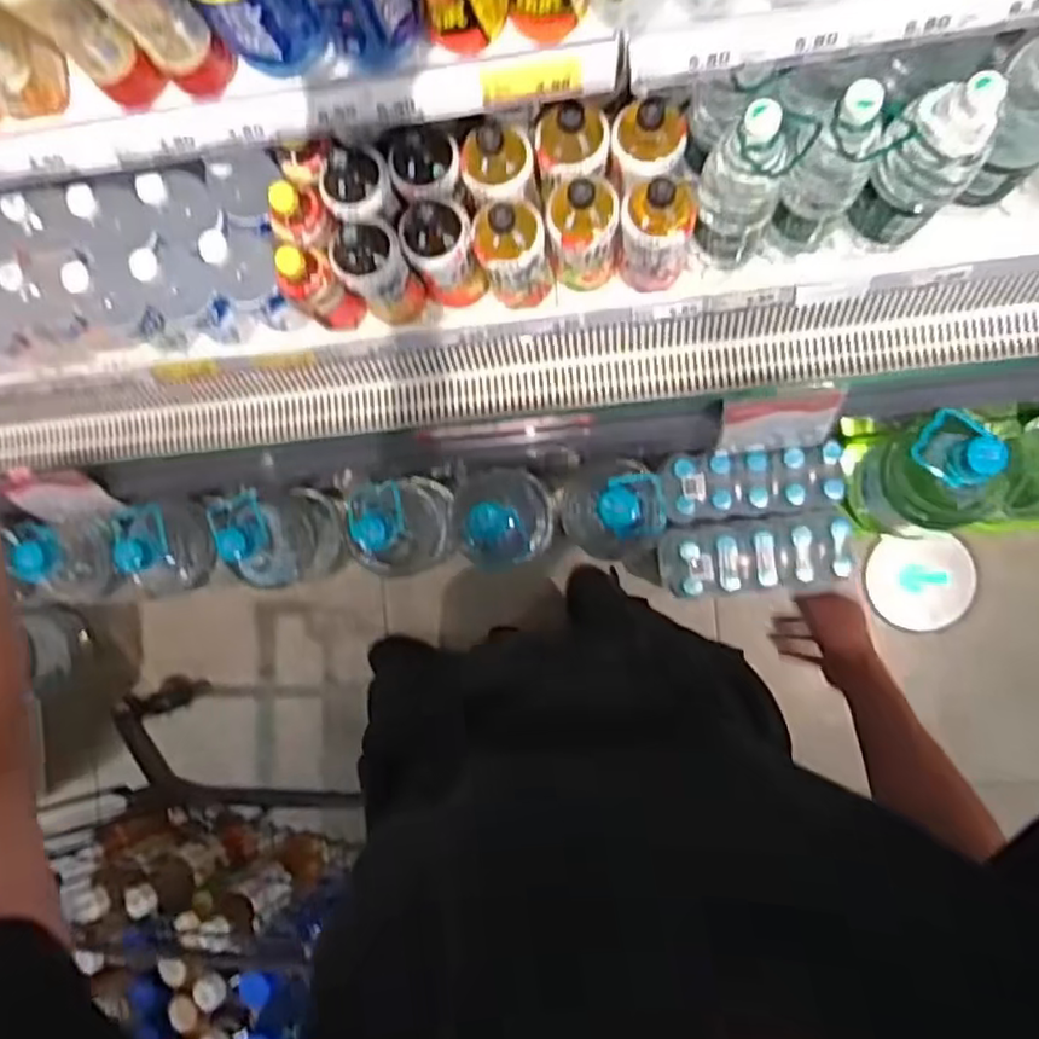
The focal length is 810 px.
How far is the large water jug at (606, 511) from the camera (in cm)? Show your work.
Edges: (558, 509), (665, 509)
Actual span ≈ 17.6 cm
Apparent span = 665 − 558 = 107 px
Depth = focal length × actual span / apparent span = 810 × 17.6 / 107 = 133.2 cm
